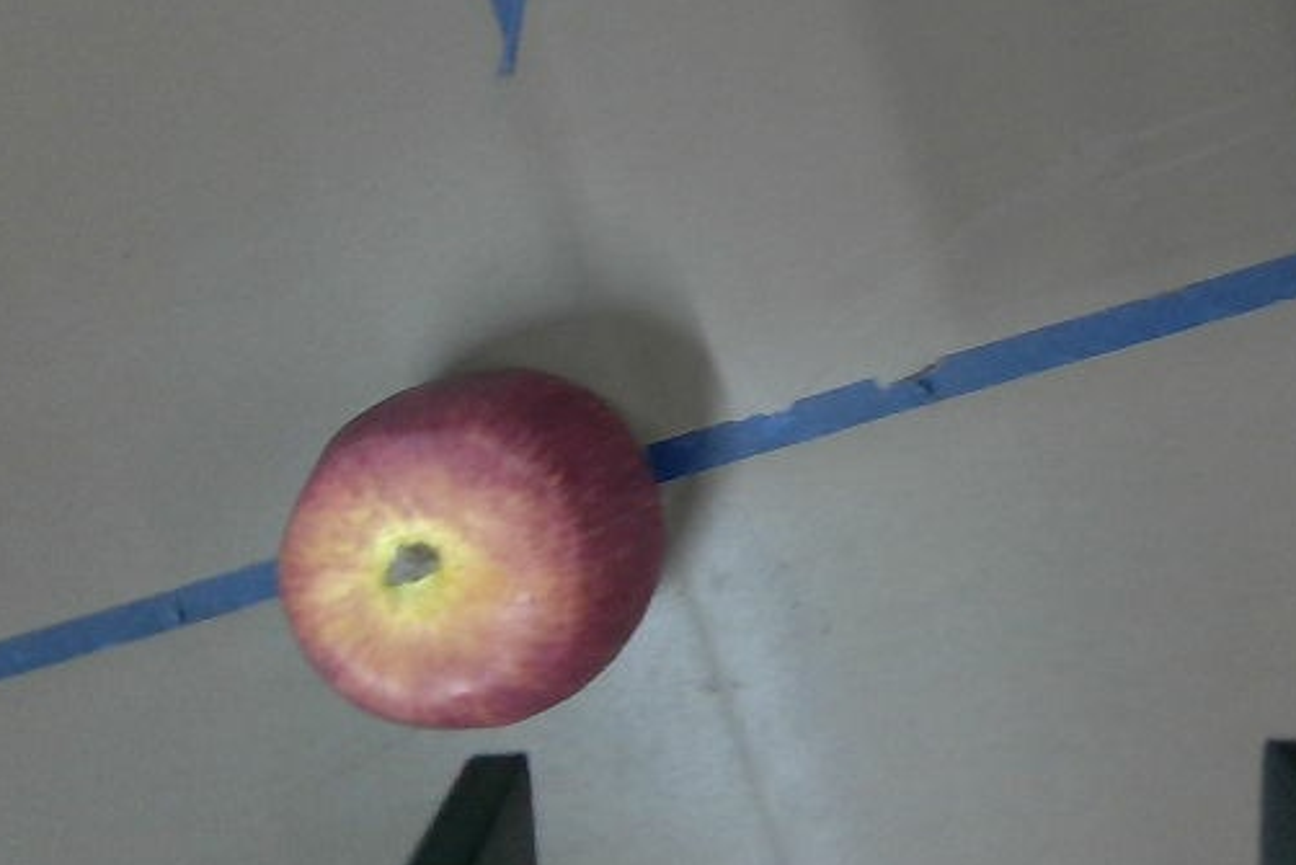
How broad is the apple? -> A gripper closing on the apple needs an opening of about 7.7 cm.
Tell me how far into the scene the apple sits, measured from the camera. -> In this image, the depth of the apple is roughly 23.2 cm.
